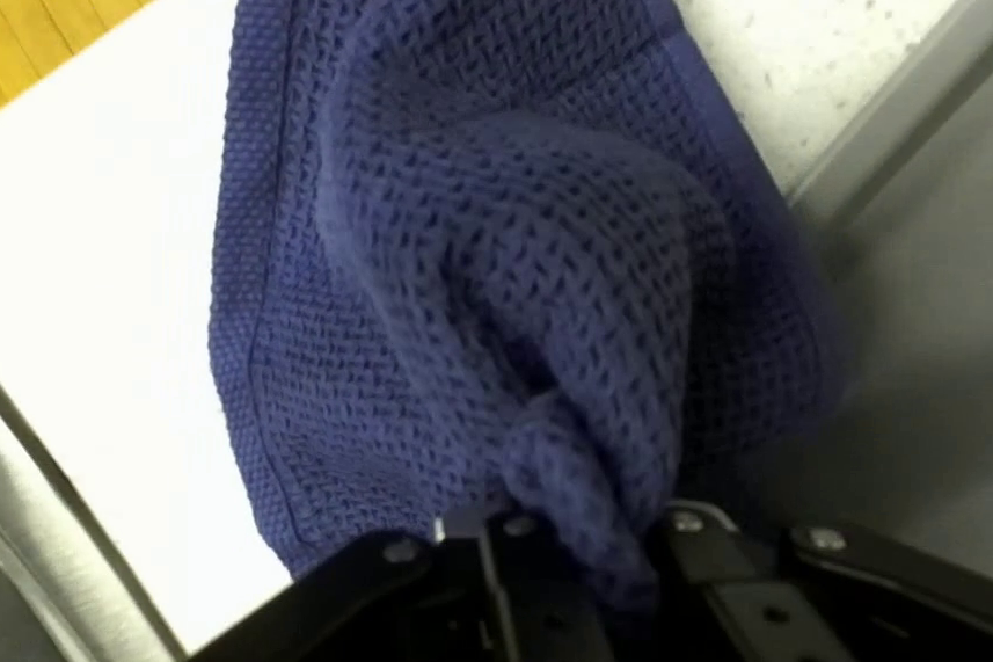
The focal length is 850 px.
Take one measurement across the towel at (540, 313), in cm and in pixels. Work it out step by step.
Physical size ≈ 15.0 cm
Endpoints: (211, 313), (835, 313)
Apparent size = 835 - 211 = 624 px
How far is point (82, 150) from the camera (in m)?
0.249
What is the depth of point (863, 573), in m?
0.111
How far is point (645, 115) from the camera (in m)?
0.191
